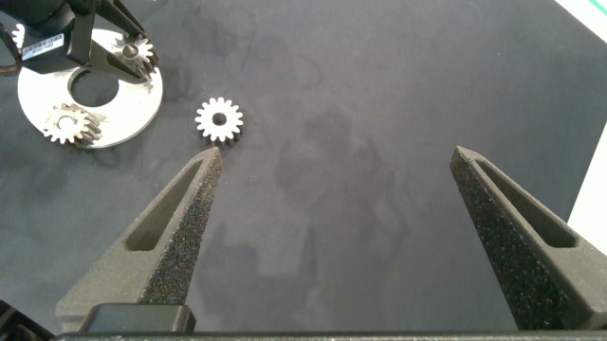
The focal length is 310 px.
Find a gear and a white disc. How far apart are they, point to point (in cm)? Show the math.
Gear: at (220, 121), depth ≈ 35.1 cm
White disc: at (125, 115), depth ≈ 33.7 cm
Difference in the image plane ≈ 10.1 cm
Depth difference = 35.1 − 33.7 = 1.4 cm
Straight-line distance = √(difference in the image plane² + depth difference²) = √(10.1² + 1.4²) = 10.2 cm
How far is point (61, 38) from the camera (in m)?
0.228
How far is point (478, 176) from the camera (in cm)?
10.6
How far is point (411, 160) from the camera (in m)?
0.403
